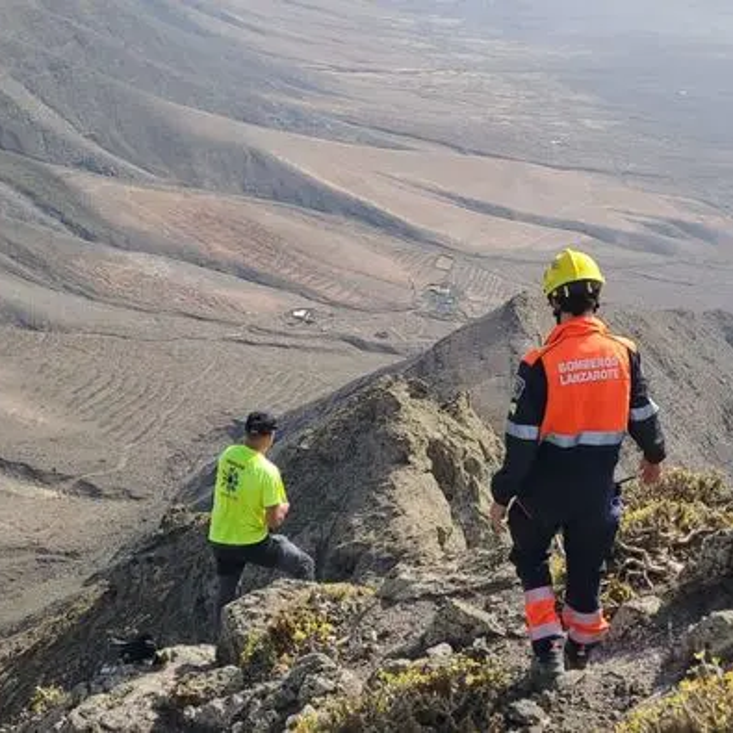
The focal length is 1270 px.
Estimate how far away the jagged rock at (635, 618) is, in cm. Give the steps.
Endpoints: (609, 611), (660, 611)
Actual size ≈ 24.8 cm
Apparent size = 660 − 609 = 51 px
Distance = focal length × actual size / apparent size = 1270 × 24.8 / 51 = 617.6 cm
